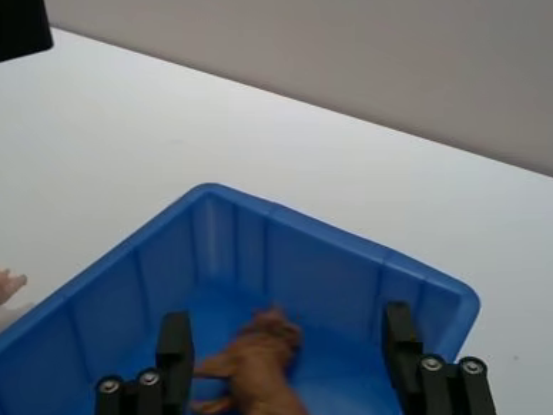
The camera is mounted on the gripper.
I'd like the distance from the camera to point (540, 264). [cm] 41 cm
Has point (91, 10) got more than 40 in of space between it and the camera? nope
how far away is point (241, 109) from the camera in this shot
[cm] 58 cm
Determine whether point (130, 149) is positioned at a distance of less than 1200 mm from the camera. yep
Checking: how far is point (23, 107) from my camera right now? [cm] 57 cm
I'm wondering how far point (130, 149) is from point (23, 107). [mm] 144 mm
